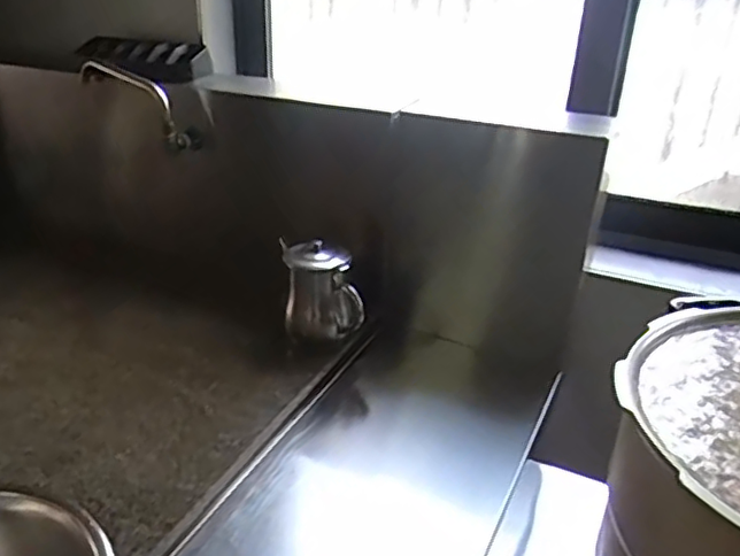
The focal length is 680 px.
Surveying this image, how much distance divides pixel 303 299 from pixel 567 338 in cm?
46.3

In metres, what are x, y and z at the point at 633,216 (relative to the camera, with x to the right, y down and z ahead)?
(0.444, -0.103, 1.189)

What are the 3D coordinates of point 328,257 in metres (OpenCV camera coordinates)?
(-0.064, -0.030, 1.030)

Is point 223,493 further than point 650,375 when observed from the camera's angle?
Yes

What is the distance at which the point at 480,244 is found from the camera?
3.825 feet

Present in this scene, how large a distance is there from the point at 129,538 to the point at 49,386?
0.332 metres

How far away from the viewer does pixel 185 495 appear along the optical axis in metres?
0.774

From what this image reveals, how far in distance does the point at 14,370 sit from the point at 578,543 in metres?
0.810

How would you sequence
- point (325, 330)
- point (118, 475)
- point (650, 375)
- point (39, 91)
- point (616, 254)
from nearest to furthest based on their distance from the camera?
point (650, 375), point (118, 475), point (325, 330), point (616, 254), point (39, 91)

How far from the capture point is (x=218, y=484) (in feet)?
2.609

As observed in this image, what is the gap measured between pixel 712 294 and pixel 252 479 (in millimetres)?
815

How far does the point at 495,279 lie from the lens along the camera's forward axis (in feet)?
3.918

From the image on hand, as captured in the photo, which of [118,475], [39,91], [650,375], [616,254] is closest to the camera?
[650,375]

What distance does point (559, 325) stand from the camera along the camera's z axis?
1.174 meters

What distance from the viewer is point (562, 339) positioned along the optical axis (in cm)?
117.5

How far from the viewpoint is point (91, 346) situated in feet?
3.433

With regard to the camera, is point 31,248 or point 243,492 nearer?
point 243,492

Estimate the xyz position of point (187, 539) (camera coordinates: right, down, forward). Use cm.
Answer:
(-20.7, 29.8, 75.6)

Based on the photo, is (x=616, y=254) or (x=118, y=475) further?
(x=616, y=254)

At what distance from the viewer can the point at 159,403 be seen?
92.7cm

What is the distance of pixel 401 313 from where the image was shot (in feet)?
3.857

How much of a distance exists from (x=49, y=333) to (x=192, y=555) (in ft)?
1.714

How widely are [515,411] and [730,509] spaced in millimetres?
753
